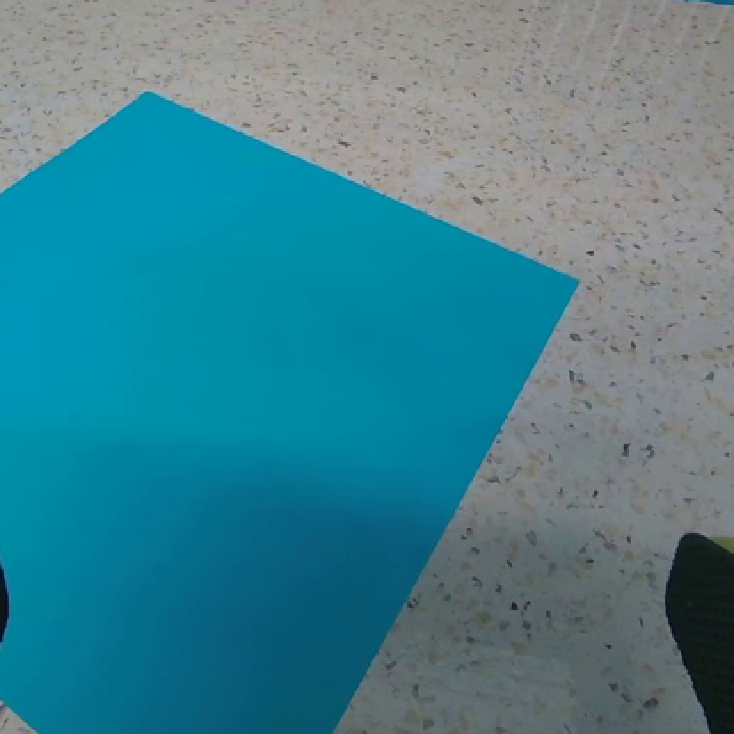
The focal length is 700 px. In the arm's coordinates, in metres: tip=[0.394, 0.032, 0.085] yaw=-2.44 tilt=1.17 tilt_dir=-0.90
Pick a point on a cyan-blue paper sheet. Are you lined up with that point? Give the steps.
Cyan-blue paper sheet: pixel (210, 377)
Going straight down, the gripper lands at: (317, 702)
Gap right in the picture ≈ -0.032 m
Gap up in the picture ≈ 0.085 m
Picture right, in the arm's axes = (cos(yaw), sin(yaw)) = (cos(-2.44), sin(-2.44)) = (-0.764, -0.645)
Picture up, in the arm's axes = (-sin(yaw), cos(yaw)) = (0.645, -0.764)
Move = gap right × picture right + gap up × picture up = -0.032 × (-0.764, -0.645) + 0.085 × (0.645, -0.764) = (0.079, -0.044) m
Goal = tip + move = (0.394, 0.032) + (0.079, -0.044) = (0.473, -0.012) m
Length of the move = √(0.079² + (-0.044)²) = 0.090 m
Lined up (within 0.02 m)? 0.090 ≥ 0.02, so no
